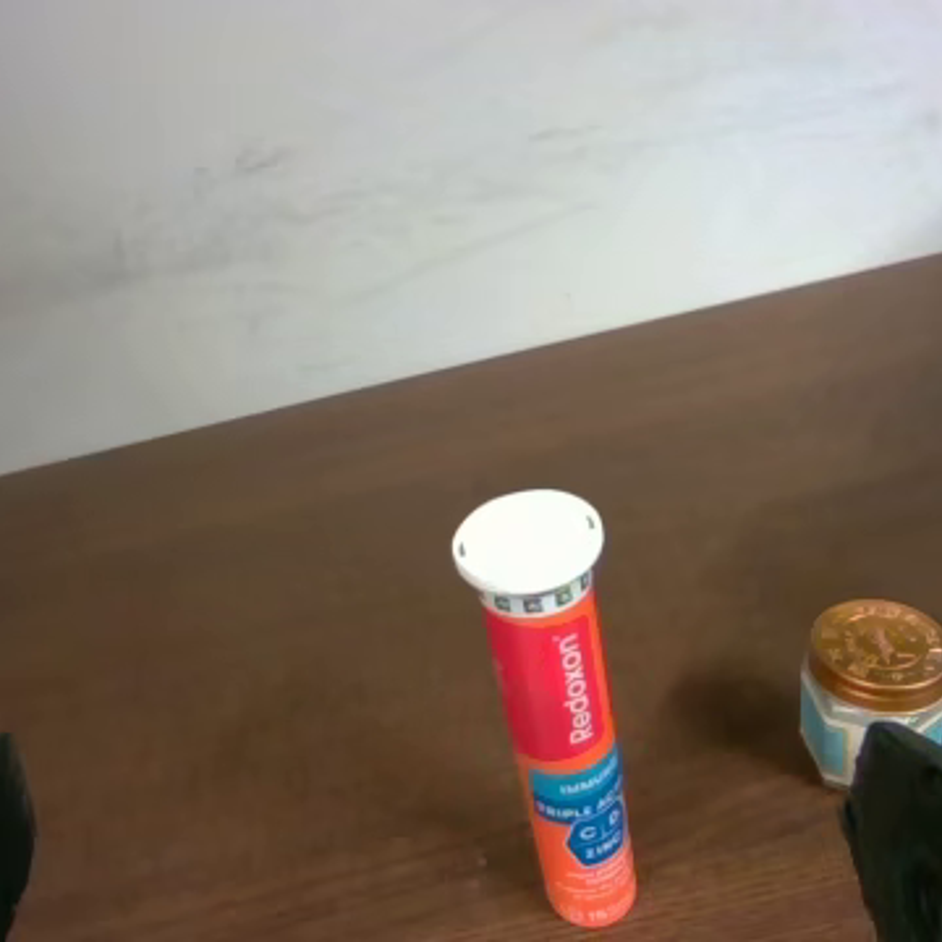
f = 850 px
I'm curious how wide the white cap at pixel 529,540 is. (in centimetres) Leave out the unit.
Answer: 3.2
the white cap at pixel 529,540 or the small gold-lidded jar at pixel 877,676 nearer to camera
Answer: white cap
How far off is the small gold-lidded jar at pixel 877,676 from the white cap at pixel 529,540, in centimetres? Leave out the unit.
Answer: 12.7
